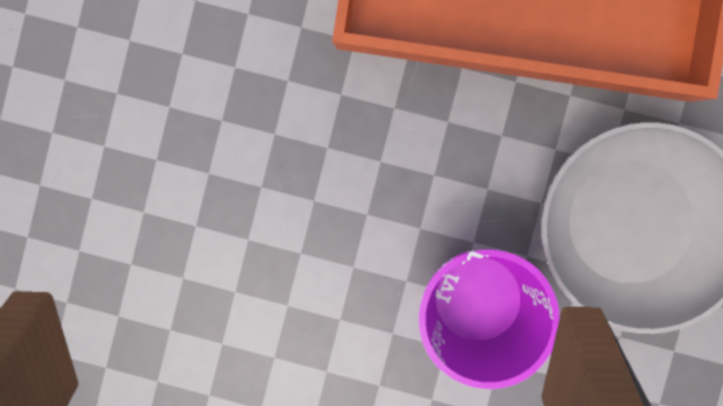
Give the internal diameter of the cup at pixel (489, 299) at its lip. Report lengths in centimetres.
4.6 cm
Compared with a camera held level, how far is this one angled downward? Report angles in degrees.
83°
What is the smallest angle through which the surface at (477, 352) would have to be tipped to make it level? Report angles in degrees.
77°
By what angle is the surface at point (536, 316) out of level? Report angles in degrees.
78°
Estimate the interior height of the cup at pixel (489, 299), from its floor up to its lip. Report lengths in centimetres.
2.9 cm
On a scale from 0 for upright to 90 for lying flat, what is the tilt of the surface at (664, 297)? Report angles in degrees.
50°
